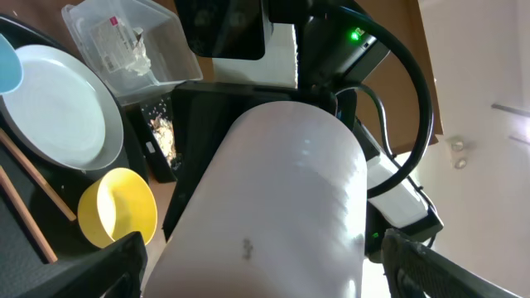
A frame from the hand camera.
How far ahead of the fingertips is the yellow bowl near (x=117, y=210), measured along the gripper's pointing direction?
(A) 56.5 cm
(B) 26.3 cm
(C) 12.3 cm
(B) 26.3 cm
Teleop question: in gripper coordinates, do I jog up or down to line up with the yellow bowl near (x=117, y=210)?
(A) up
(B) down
(B) down
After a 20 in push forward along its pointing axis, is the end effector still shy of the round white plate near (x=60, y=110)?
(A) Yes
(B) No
(B) No
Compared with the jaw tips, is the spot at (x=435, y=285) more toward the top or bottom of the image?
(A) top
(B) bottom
(B) bottom
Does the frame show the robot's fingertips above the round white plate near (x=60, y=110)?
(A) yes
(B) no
(B) no
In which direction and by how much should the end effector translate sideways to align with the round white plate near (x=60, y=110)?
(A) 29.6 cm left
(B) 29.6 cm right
(A) 29.6 cm left
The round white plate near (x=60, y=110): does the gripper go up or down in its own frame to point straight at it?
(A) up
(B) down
(B) down
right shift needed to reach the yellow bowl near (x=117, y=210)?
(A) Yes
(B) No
(B) No
